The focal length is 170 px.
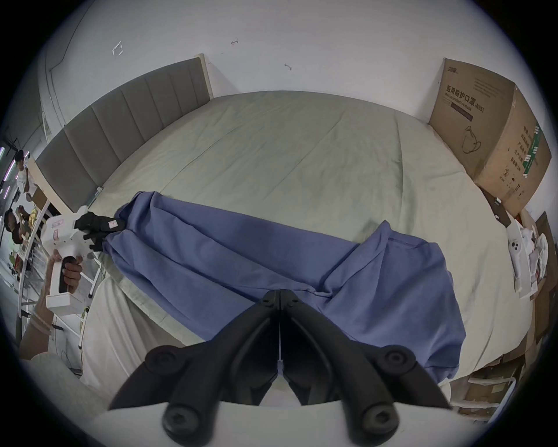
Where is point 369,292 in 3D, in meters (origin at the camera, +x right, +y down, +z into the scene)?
(0.105, 0.079, 0.162)

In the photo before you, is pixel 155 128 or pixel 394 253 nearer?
pixel 394 253

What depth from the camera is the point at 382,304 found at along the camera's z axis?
152 mm

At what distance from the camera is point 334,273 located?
0.185 m

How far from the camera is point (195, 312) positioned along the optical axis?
0.539 ft

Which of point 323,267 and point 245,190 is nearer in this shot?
point 323,267

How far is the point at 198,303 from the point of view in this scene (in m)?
0.170

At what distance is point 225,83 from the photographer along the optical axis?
0.848 metres

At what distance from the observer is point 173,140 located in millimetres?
503

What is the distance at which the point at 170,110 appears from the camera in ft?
2.157

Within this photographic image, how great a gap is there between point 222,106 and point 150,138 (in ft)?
1.377

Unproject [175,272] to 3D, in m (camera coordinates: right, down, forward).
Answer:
(-0.141, 0.066, 0.189)

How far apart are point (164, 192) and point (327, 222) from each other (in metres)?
0.351

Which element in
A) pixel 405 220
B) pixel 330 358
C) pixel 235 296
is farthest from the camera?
pixel 405 220

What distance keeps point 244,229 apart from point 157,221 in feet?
0.551

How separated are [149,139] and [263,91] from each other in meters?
0.741

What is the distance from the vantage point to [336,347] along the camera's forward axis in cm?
5.0

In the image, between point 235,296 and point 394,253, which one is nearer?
point 235,296

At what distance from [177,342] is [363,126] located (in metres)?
0.717

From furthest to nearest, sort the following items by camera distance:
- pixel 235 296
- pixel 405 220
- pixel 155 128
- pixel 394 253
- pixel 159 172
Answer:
1. pixel 155 128
2. pixel 159 172
3. pixel 405 220
4. pixel 394 253
5. pixel 235 296

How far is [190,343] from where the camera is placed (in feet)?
0.521

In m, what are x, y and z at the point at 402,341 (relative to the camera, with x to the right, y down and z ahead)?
(0.137, 0.130, 0.117)

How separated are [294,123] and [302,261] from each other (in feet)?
1.458
